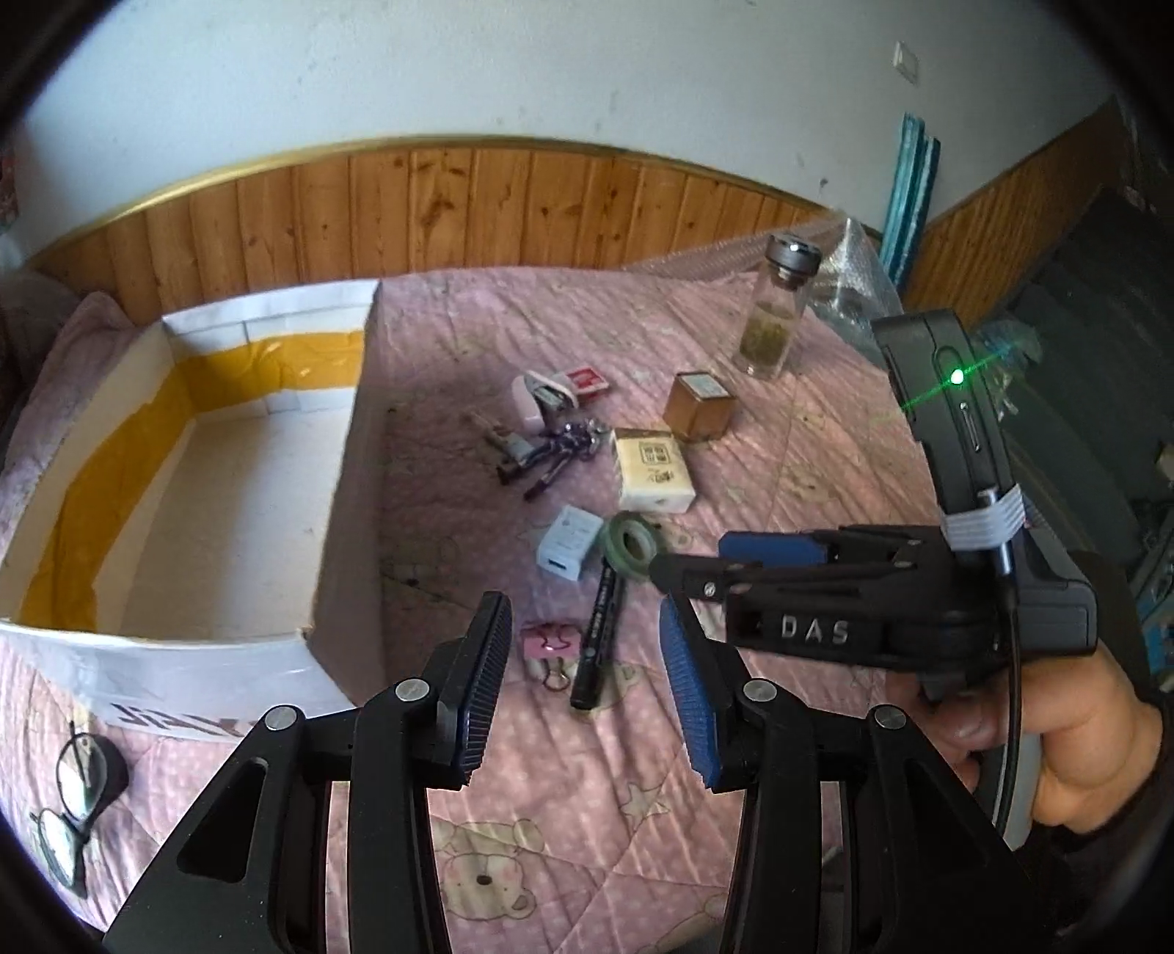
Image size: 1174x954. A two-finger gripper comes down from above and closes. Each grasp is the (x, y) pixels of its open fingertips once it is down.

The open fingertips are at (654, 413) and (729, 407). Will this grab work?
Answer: Yes

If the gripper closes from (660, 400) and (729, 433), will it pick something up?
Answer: Yes

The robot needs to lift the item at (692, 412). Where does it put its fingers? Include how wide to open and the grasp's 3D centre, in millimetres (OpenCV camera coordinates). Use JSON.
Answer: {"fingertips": [[658, 393], [739, 429]], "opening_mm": 85, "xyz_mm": [112, -72, 420]}

